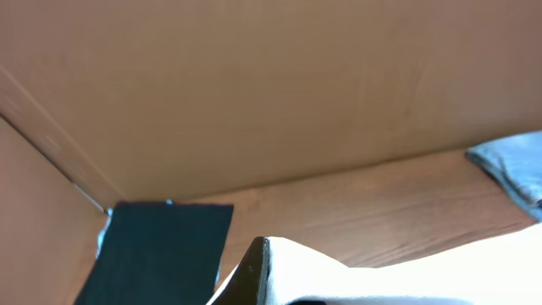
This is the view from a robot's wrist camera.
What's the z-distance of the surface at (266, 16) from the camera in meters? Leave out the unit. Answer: 0.468
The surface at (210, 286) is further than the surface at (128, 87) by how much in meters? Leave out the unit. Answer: 0.089
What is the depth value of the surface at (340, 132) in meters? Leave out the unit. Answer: 0.710
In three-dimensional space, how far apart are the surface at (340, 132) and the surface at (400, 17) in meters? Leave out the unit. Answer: 0.294
